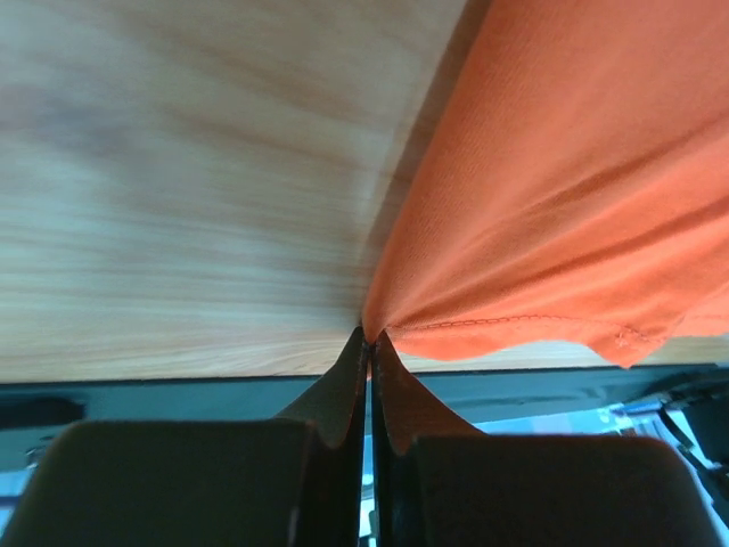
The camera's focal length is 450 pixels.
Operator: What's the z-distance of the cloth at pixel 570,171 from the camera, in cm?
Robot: Around 9.5 centimetres
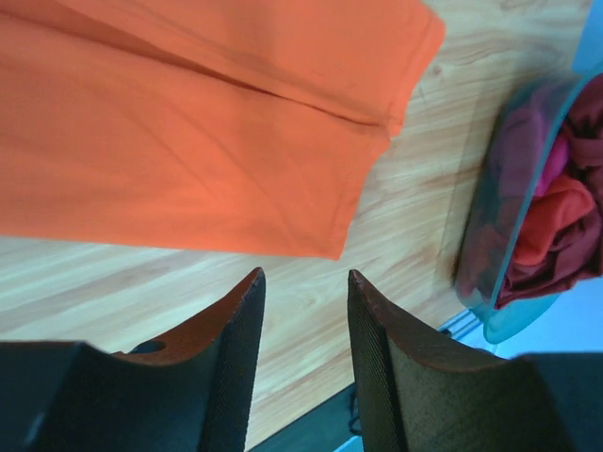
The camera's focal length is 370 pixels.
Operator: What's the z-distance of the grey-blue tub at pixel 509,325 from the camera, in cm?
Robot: Around 50.7 centimetres
